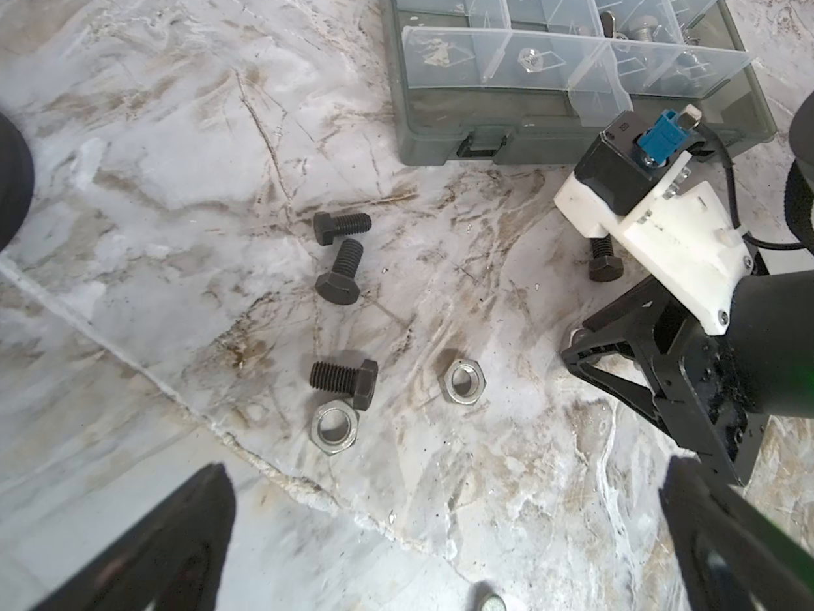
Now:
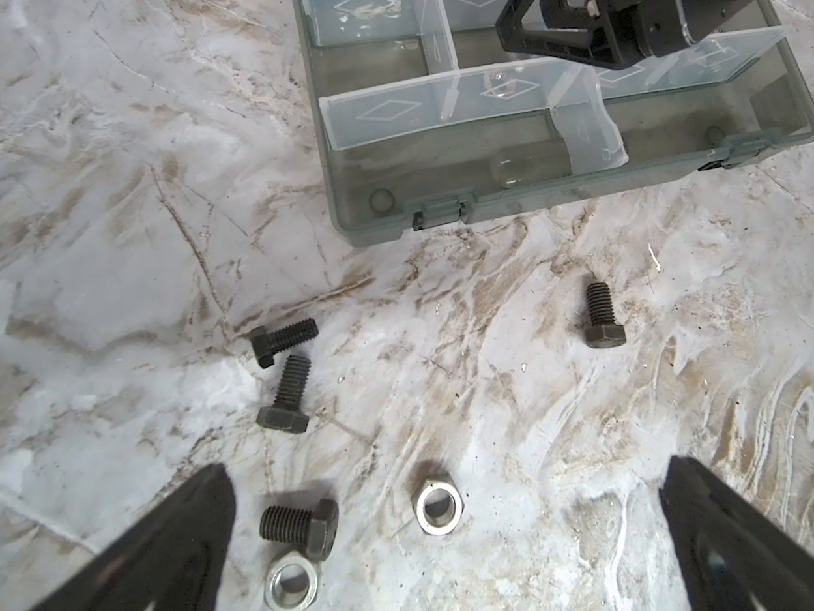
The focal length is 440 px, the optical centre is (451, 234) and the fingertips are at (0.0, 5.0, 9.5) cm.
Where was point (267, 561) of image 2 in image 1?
[311, 410]
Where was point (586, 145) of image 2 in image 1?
[599, 117]
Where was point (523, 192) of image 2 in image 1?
[552, 136]
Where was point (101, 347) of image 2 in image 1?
[178, 208]
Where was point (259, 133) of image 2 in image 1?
[330, 64]
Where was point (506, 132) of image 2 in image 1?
[531, 103]
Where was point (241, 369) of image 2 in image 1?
[300, 247]
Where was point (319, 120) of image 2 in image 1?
[396, 50]
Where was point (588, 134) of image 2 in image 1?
[602, 109]
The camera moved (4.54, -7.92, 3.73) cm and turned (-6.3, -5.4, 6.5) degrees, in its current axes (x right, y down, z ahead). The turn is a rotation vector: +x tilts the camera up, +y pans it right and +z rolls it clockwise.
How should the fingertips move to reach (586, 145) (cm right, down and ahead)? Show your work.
Match in image 1: (599, 117)
Lens distortion: small
With the camera's turn undone = (599, 117) rotated by (6.3, 5.4, -6.5) degrees = (635, 38)
Shift in y = 38 - 145 = -107 px
Pixels from centre = 38 - 234 = -196 px
Depth = (focal length * move down - pixels from centre * move ahead) / shift = (440 * (-7.92) - (-196) * 3.73) / (-107) = (-3484.8 - (-731.08)) / (-107) = -2753.72 / (-107) = 25.7 cm
Right of the camera ~ 7.9 cm
Down from the camera ~ -4.9 cm
From the fingertips = (right, down, depth) - fingertips = (7.9, -4.9, 25.7) - (0.0, 5.0, 9.5) = (7.9, -9.9, 16.2) cm
Between the fingers? no
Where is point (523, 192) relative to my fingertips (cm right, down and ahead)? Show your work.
Match in image 1: (552, 136)
Lens distortion: small
With the camera's turn undone = (552, 136) rotated by (6.3, 5.4, -6.5) degrees = (585, 66)
Shift in y = 66 - 192 = -126 px
Pixels from centre = 66 - 234 = -168 px
Depth = (focal length * move down - pixels from centre * move ahead) / shift = (440 * (-7.92) - (-168) * 3.73) / (-126) = (-3484.8 - (-626.64)) / (-126) = -2858.16 / (-126) = 22.7 cm
Right of the camera ~ 3.7 cm
Down from the camera ~ -2.0 cm
From the fingertips = (right, down, depth) - fingertips = (3.7, -2.0, 22.7) - (0.0, 5.0, 9.5) = (3.7, -7.0, 13.2) cm
Between the fingers? no
